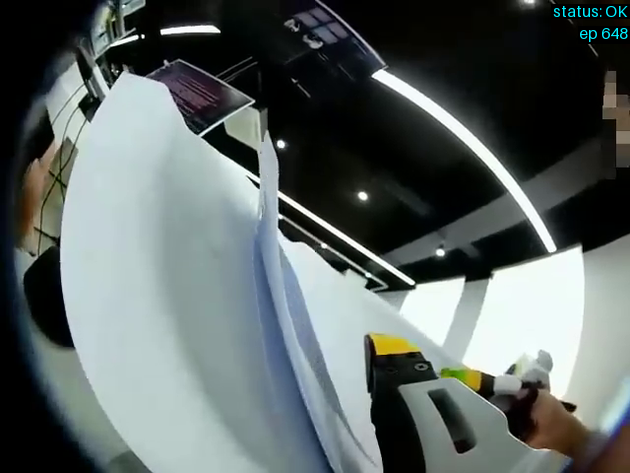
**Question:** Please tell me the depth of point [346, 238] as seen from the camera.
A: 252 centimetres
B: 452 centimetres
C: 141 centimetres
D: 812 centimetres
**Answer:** B

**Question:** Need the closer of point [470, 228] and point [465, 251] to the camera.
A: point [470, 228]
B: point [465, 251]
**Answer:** A

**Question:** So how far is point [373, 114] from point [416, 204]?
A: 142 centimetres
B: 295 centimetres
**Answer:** A

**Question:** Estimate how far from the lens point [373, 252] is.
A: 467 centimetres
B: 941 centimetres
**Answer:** A

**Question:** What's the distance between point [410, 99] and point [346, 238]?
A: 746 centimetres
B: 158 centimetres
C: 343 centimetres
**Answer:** C

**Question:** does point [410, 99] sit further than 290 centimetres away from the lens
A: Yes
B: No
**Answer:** B

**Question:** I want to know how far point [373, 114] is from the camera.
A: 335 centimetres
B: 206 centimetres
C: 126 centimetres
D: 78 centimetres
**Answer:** B

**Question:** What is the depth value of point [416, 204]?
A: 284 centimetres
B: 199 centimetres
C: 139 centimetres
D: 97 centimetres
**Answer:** A

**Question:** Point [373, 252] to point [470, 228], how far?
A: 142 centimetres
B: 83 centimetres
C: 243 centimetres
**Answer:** C

